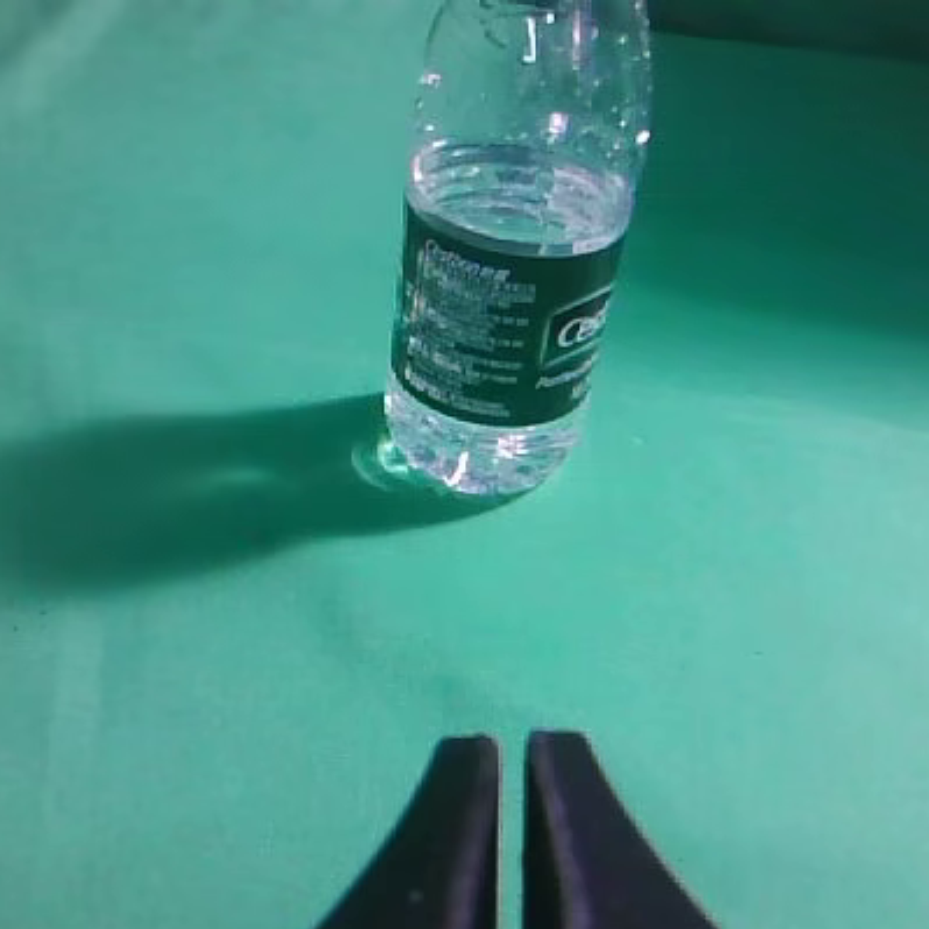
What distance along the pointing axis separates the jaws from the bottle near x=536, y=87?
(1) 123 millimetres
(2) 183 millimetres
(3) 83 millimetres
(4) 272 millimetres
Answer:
(2) 183 millimetres
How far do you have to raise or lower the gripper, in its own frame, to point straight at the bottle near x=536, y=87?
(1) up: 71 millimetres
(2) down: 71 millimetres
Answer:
(1) up: 71 millimetres
